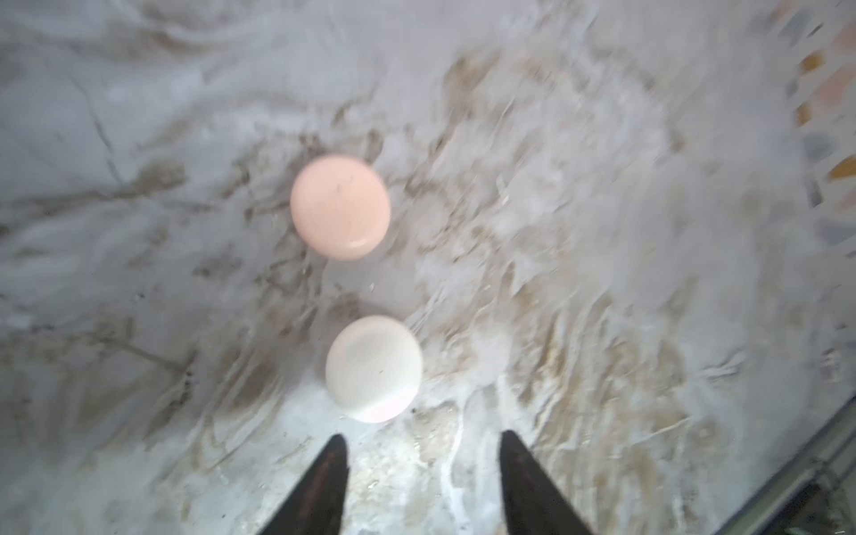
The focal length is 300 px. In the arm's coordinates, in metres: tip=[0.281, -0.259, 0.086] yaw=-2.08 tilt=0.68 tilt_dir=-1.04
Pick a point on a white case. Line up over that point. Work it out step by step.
White case: pixel (375, 368)
Spot straight below the gripper: (371, 404)
Error right in the image ~ 0.002 m
Error up in the image ~ 0.016 m
Image right, in the arm's axes = (cos(yaw), sin(yaw)) = (cos(-2.08), sin(-2.08)) = (-0.487, -0.873)
Image up, in the arm's axes = (-sin(yaw), cos(yaw)) = (0.873, -0.487)
Move = error right * image right + error up * image up = 0.002 * (-0.487, -0.873) + 0.016 * (0.873, -0.487) = (0.013, -0.010) m
New position = tip + move = (0.281, -0.259) + (0.013, -0.010) = (0.294, -0.269) m
Distance to move = sqrt(0.013**2 + (-0.010)**2) = 0.016 m
Lined up already (within 0.02 m)? 0.016 < 0.02, so yes
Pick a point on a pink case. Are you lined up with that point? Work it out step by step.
Pink case: pixel (339, 208)
Spot straight below the gripper: (371, 404)
Error right in the image ~ -0.019 m
Error up in the image ~ 0.090 m
Image right, in the arm's axes = (cos(yaw), sin(yaw)) = (cos(-2.08), sin(-2.08)) = (-0.487, -0.873)
Image up, in the arm's axes = (-sin(yaw), cos(yaw)) = (0.873, -0.487)
Move = error right * image right + error up * image up = -0.019 * (-0.487, -0.873) + 0.090 * (0.873, -0.487) = (0.088, -0.027) m
New position = tip + move = (0.281, -0.259) + (0.088, -0.027) = (0.369, -0.286) m
Distance to move = sqrt(0.088**2 + (-0.027)**2) = 0.092 m
Lined up (within 0.02 m)? 0.092 >= 0.02, so no
